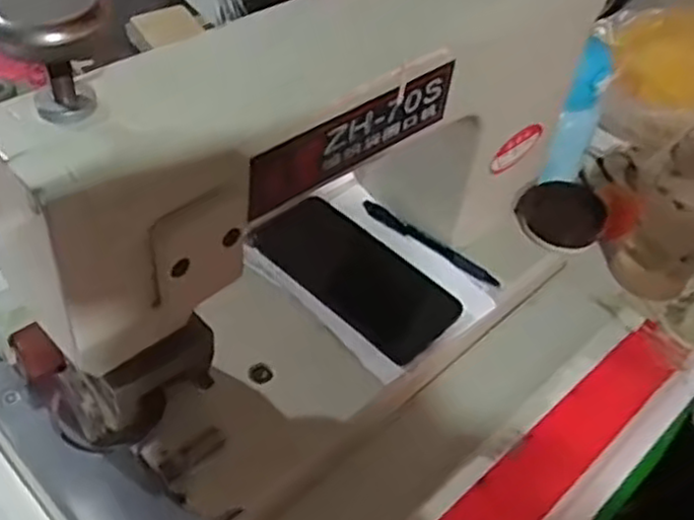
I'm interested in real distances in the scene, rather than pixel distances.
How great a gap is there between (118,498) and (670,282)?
0.512 m

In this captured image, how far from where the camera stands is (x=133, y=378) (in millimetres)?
450

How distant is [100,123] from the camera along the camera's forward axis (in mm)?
341

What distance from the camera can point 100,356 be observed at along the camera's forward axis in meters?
0.387

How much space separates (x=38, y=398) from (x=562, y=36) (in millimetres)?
481

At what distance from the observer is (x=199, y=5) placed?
1.573 meters

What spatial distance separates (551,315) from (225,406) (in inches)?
12.62

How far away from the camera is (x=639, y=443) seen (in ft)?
1.929

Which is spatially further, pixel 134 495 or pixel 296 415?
pixel 296 415

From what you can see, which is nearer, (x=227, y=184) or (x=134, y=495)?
(x=227, y=184)

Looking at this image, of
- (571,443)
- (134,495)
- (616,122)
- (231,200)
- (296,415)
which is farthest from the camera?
(616,122)

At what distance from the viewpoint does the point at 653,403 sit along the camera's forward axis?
2.033 ft

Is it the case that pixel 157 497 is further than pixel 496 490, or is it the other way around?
pixel 496 490

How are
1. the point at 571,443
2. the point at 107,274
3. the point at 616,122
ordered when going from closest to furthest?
1. the point at 107,274
2. the point at 571,443
3. the point at 616,122

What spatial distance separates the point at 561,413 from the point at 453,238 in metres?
0.159

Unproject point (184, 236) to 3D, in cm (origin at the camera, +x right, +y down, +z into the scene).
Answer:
(-8.1, -1.2, 37.3)

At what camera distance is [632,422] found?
0.608 metres

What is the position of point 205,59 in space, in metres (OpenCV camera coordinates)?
(-0.073, -0.104, 0.389)

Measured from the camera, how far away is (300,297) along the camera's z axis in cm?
58.2

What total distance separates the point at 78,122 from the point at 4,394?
9.96 inches

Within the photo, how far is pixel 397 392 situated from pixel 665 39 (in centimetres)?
54.0

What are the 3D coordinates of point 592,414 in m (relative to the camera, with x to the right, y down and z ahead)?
(0.189, 0.119, 0.606)

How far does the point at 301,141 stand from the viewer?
0.412 metres
